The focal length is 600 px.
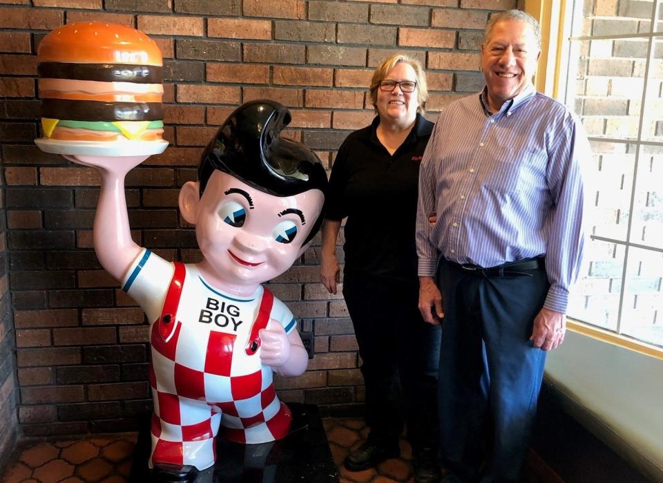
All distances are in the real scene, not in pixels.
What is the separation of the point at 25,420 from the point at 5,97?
1.23 meters

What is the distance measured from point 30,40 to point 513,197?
169 centimetres

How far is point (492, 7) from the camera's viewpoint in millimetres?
2350

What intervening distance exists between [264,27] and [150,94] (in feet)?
2.25

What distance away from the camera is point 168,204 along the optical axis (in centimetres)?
227

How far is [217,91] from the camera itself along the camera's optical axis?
7.27 ft

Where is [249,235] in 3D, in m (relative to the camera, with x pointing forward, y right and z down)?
(1.78, -0.24, -0.02)

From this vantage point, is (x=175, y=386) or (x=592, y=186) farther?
(x=592, y=186)

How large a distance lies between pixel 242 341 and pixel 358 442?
87 centimetres

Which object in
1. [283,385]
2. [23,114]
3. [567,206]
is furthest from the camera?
[283,385]

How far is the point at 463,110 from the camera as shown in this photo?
178 centimetres

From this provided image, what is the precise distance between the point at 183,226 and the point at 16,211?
593 millimetres

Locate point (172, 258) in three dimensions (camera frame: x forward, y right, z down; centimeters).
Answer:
(231, -61, 6)

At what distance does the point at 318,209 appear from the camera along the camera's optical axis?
1.87 m

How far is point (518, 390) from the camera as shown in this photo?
68.6 inches

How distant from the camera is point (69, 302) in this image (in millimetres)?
2283

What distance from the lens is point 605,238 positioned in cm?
226

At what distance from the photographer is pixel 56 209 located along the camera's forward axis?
220 centimetres

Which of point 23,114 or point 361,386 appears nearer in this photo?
point 23,114

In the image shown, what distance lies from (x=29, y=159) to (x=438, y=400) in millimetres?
1658

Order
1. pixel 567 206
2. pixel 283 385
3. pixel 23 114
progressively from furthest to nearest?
pixel 283 385 > pixel 23 114 > pixel 567 206

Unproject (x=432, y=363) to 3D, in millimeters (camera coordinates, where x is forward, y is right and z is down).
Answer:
(2029, 343, 412)

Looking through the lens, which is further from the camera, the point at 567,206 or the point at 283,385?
the point at 283,385
